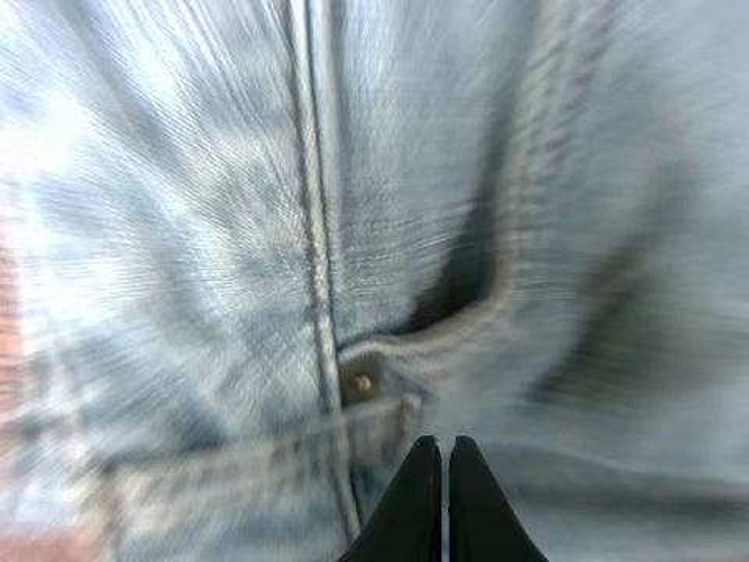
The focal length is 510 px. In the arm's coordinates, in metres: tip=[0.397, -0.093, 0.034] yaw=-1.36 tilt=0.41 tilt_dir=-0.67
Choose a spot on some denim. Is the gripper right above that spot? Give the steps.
Denim: at (579, 208)
Spot straight below the gripper: (398, 380)
Offset right in the picture ≈ 0.050 m
Offset up in the picture ≈ 0.044 m
Picture right, in the arm's axes = (cos(yaw), sin(yaw)) = (cos(-1.36), sin(-1.36)) = (0.209, -0.978)
Picture up, in the arm's axes = (-sin(yaw), cos(yaw)) = (0.978, 0.209)
Move = offset right × picture right + offset up × picture up = 0.050 × (0.209, -0.978) + 0.044 × (0.978, 0.209) = (0.053, -0.040) m
New position = tip + move = (0.397, -0.093) + (0.053, -0.040) = (0.450, -0.133) m
Length of the move = √(0.053² + (-0.040)²) = 0.066 m
Lined up (within 0.02 m)? 0.066 ≥ 0.02, so no
